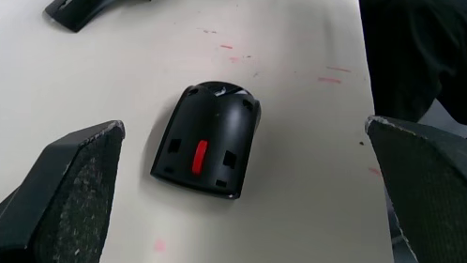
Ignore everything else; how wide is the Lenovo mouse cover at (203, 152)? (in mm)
57 mm.

